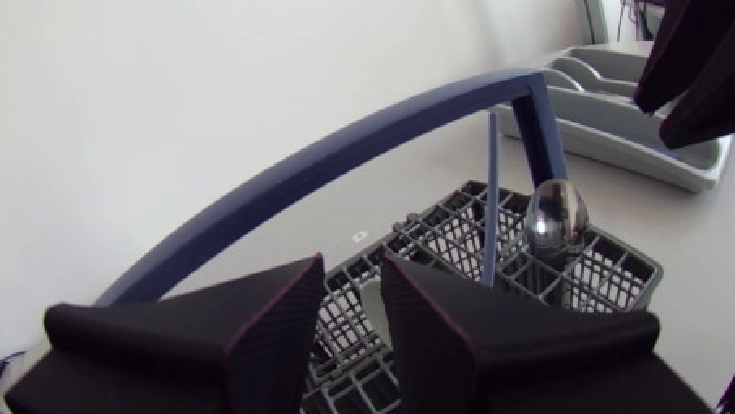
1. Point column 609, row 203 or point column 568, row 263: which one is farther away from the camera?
Of the two, point column 609, row 203 and point column 568, row 263, the farther is point column 609, row 203.
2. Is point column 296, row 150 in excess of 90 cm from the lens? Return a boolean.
false
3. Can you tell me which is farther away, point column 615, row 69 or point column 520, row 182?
Of point column 615, row 69 and point column 520, row 182, the more distant from the viewpoint is point column 615, row 69.
